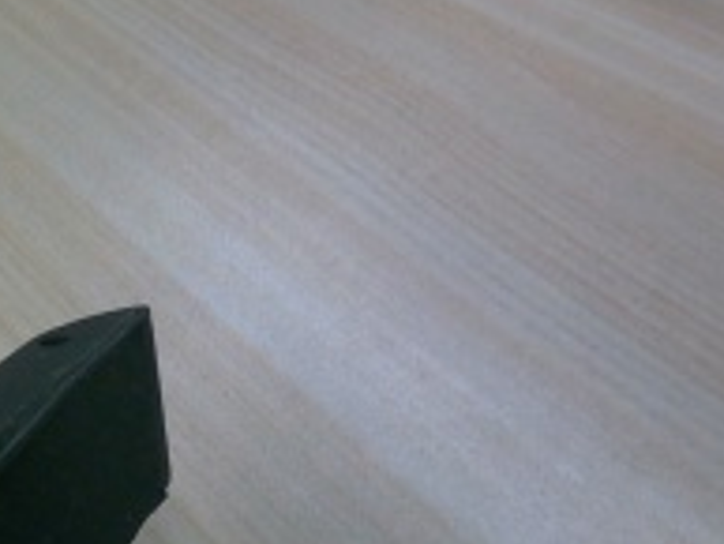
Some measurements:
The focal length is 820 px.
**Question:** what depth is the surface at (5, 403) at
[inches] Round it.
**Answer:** Approximately 3 inches

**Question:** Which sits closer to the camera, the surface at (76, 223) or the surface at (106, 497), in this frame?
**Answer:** The surface at (106, 497)

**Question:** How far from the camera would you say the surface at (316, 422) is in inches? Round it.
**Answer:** Approximately 5 inches

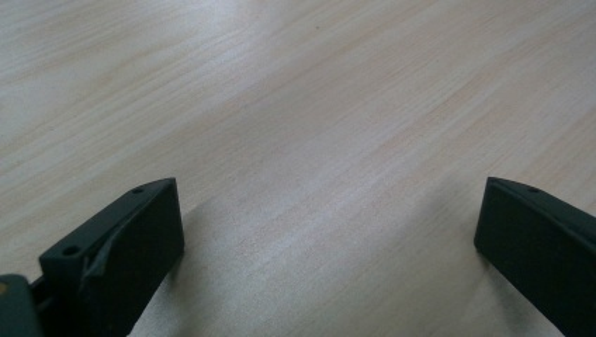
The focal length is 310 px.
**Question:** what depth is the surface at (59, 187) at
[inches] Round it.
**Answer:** Approximately 4 inches

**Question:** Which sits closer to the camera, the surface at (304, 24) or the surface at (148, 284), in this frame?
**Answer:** The surface at (148, 284)

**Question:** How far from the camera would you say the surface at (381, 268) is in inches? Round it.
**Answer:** Approximately 4 inches

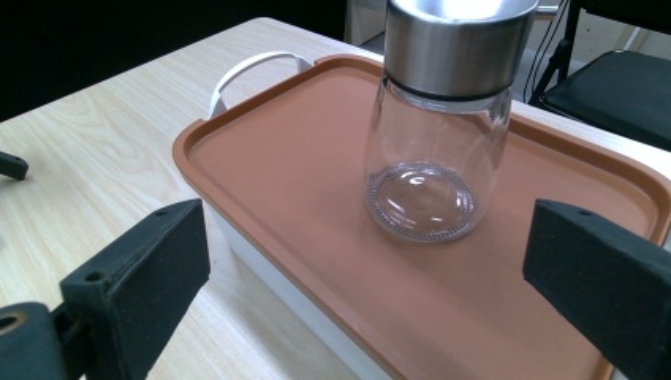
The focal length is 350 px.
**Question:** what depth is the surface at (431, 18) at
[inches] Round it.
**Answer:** Approximately 4 inches

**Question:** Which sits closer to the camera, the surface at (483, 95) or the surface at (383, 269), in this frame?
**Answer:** The surface at (483, 95)

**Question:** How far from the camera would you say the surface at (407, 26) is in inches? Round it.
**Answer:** Approximately 4 inches

